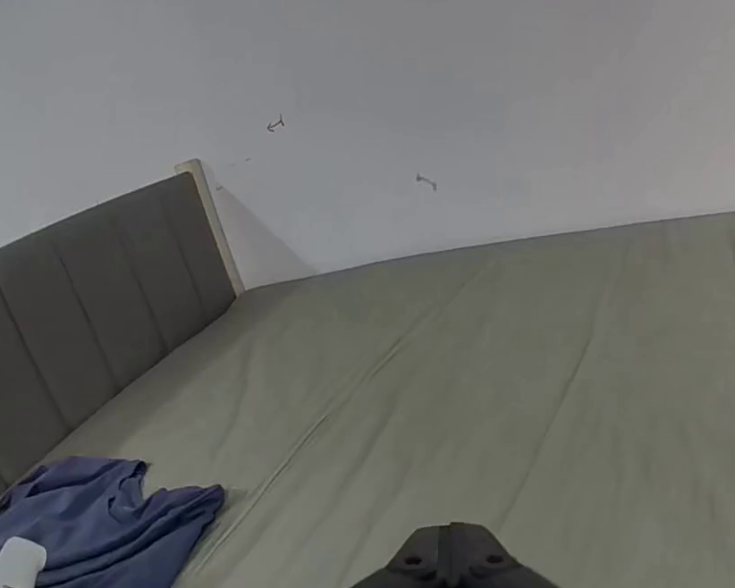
How far back from the lens is the spot at (172, 231)?

approx. 118.0 centimeters

How far back from the lens is the spot at (43, 401)?

approx. 80.1 centimeters

How far back from the lens is the spot at (460, 105)?

approx. 103.9 centimeters

